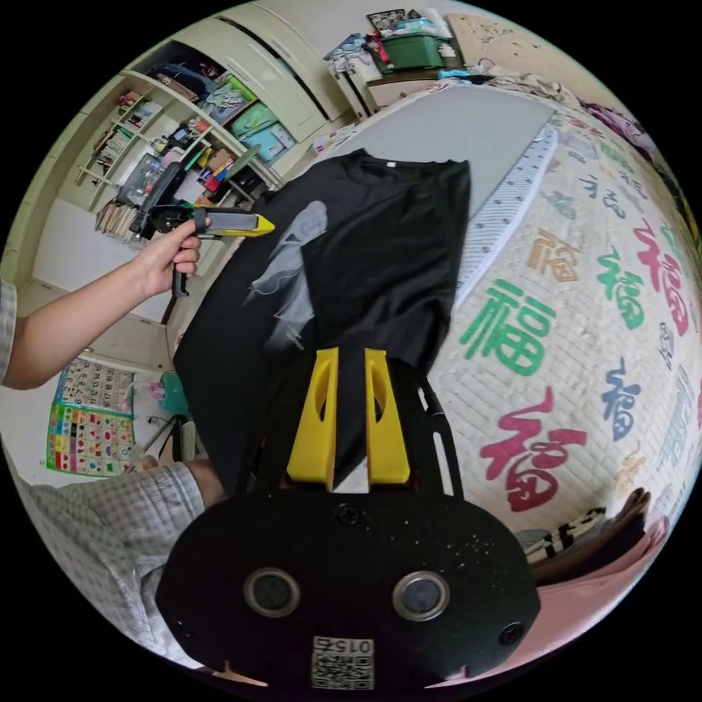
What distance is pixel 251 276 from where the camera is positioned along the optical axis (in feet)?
1.520

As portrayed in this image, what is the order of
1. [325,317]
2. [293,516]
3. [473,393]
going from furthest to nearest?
[325,317]
[473,393]
[293,516]

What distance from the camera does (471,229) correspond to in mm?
273

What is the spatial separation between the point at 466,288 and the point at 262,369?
1.263 feet

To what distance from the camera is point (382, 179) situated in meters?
0.358

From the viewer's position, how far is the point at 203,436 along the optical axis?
441mm

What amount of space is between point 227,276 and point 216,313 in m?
0.115

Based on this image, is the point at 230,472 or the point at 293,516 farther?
the point at 230,472

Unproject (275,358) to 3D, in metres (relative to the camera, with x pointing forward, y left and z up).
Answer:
(0.374, 0.149, 0.000)

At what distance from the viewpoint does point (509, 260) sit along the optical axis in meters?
0.248

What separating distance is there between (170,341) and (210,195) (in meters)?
2.098

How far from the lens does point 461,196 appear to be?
277mm

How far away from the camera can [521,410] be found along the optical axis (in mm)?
212

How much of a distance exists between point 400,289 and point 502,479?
303 mm

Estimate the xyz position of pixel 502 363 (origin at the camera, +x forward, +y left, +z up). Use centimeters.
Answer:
(23.6, -19.9, -0.7)

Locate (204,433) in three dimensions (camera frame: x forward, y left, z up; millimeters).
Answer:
(443, 398, -200)

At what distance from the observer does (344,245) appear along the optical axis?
35.8cm

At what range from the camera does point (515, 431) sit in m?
0.209

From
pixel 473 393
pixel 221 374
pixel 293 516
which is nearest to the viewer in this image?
pixel 293 516

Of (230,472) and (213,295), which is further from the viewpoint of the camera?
(213,295)

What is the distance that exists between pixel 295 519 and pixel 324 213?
1.730ft

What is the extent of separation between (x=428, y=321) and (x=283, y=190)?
2.126 feet

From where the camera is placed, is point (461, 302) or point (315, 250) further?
point (315, 250)
